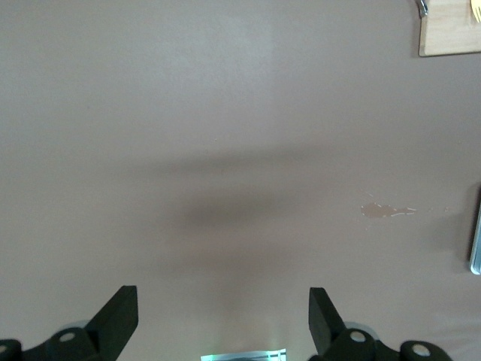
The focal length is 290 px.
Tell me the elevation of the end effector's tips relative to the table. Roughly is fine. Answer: 15 inches
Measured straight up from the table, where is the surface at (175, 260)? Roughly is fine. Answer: 0 inches
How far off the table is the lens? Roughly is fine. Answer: 20 inches
